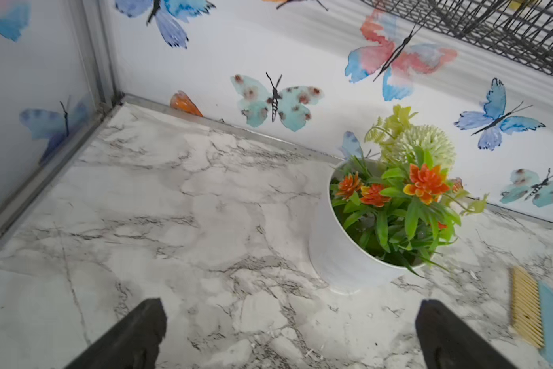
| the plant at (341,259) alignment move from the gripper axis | 53 mm right; 116 mm down |
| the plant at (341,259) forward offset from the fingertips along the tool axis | 134 mm |
